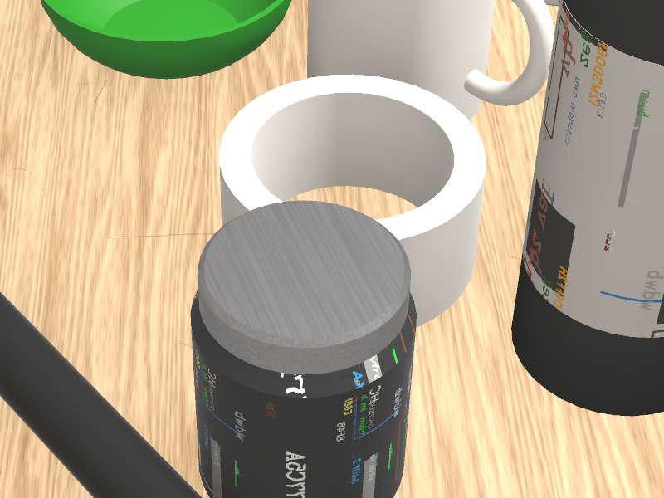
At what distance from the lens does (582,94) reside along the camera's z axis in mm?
463

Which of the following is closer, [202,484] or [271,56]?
[202,484]

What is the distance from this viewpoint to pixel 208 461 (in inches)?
19.15

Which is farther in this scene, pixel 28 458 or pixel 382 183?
pixel 382 183

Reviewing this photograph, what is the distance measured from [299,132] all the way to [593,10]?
0.597 feet

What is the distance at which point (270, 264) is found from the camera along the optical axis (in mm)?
453

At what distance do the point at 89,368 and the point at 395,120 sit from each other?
15.5cm

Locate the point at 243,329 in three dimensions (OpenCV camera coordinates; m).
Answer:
(-0.025, 0.023, 0.434)

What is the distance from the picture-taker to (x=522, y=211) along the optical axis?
0.618 meters

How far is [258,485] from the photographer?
0.472 m

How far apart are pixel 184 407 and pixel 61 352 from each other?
2.09 inches

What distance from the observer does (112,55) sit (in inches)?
25.26

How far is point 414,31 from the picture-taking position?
0.611 metres

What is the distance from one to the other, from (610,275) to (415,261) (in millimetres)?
78

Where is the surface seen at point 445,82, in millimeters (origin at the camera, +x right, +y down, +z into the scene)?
(47, -69, 634)

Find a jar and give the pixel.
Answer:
(302, 354)

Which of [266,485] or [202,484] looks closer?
[266,485]

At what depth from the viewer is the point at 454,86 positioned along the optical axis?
25.15 inches
